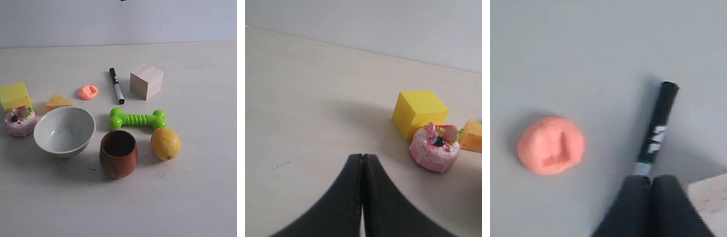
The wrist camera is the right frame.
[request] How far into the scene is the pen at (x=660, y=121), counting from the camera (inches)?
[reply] 16.1
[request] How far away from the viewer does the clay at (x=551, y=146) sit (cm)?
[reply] 40.8
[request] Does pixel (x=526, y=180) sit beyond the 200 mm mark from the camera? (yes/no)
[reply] Yes
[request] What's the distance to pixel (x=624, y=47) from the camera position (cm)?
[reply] 44.6
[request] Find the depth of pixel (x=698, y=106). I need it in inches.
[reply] 16.9
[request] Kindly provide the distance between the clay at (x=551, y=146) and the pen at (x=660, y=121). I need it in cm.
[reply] 9.4
